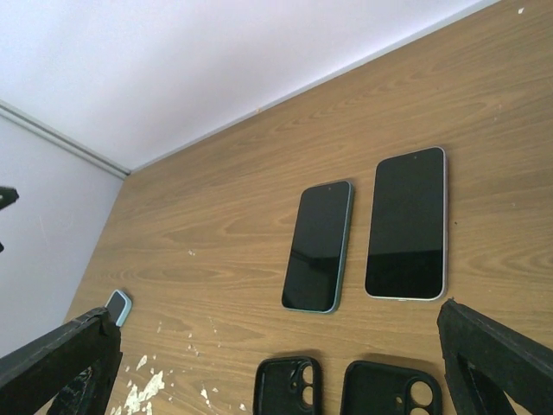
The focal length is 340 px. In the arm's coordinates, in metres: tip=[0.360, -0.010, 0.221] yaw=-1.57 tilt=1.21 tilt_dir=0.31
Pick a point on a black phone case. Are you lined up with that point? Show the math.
Black phone case: pixel (279, 388)
Going straight down, the gripper lands at: (477, 400)
Offset right in the picture ≈ -0.171 m
Offset up in the picture ≈ 0.025 m
Picture right, in the arm's axes = (cos(yaw), sin(yaw)) = (cos(-1.57), sin(-1.57)) = (0.001, -1.000)
Picture up, in the arm's axes = (-sin(yaw), cos(yaw)) = (1.000, 0.001)
Move = offset right × picture right + offset up × picture up = -0.171 × (0.001, -1.000) + 0.025 × (1.000, 0.001) = (0.025, 0.171) m
New position = tip + move = (0.360, -0.010) + (0.025, 0.171) = (0.385, 0.161) m
Distance to move = √(0.025² + 0.171²) = 0.173 m
Lined up (within 0.02 m)? 0.173 ≥ 0.02, so no
